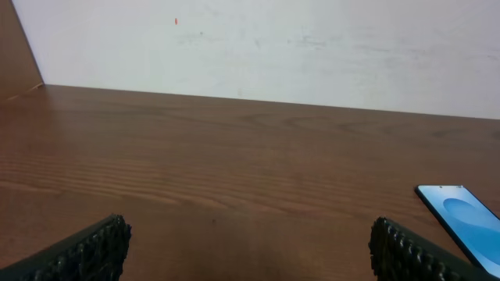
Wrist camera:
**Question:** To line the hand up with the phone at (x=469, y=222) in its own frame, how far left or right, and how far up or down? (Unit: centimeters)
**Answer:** right: 27.0 cm; down: 15.6 cm

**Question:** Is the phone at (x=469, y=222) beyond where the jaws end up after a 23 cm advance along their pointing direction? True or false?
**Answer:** false

